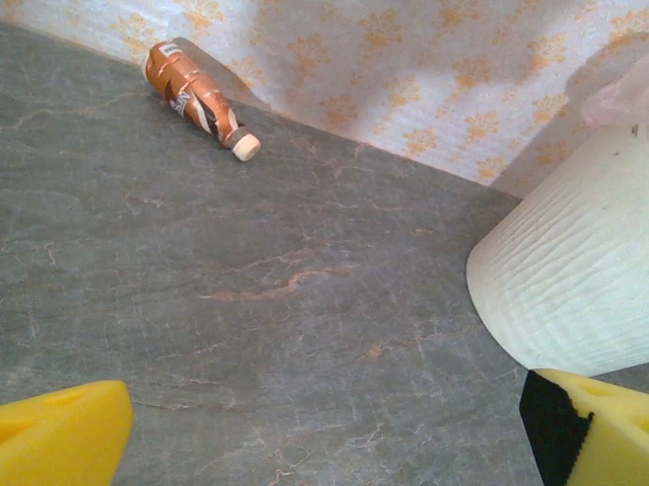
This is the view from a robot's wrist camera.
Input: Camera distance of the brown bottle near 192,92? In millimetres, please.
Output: 464 millimetres
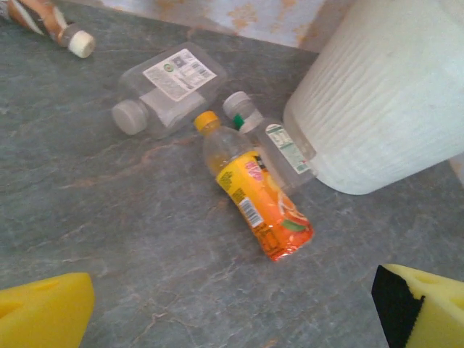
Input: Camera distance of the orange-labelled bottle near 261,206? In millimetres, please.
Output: 324 millimetres
